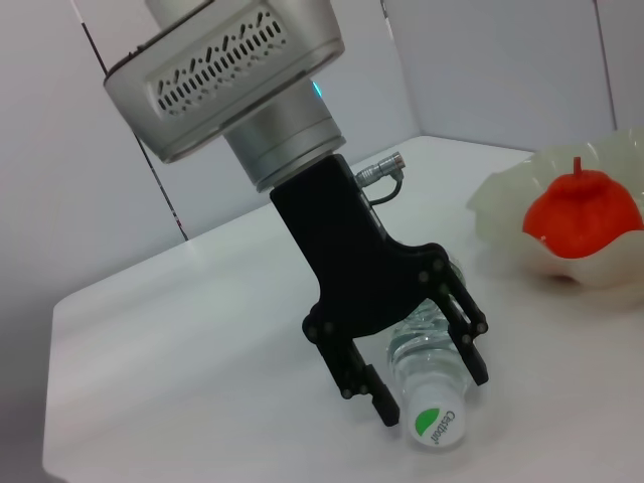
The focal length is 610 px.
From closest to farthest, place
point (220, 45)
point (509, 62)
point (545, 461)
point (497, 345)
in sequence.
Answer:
1. point (220, 45)
2. point (545, 461)
3. point (497, 345)
4. point (509, 62)

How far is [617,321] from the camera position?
1.376 feet

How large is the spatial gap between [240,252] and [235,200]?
15.8 cm

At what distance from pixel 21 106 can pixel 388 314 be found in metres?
0.657

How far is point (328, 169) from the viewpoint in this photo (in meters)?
0.318

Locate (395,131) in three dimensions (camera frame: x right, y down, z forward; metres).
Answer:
(0.108, -0.181, 0.985)

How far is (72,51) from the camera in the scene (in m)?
0.791

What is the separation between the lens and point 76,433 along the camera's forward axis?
522 millimetres

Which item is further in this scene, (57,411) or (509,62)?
(509,62)

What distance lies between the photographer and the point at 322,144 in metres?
0.323

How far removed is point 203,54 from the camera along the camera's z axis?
0.911 feet

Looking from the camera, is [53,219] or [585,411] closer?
[585,411]

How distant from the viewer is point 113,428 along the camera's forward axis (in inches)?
20.07

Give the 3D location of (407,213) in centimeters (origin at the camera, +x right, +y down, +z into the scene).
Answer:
(9.2, -3.4, 71.6)

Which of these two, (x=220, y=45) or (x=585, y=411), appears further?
(x=585, y=411)

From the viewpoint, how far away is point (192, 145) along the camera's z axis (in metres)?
0.296

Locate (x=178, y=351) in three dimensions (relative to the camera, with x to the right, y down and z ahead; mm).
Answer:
(-146, 106, 594)

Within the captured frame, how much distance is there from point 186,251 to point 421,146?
38.6 centimetres

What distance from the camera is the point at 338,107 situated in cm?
93.9

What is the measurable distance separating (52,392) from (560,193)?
507 mm

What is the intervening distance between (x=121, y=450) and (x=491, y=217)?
355 millimetres

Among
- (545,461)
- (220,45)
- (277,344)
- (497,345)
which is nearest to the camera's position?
(220,45)

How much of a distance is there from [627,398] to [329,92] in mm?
679
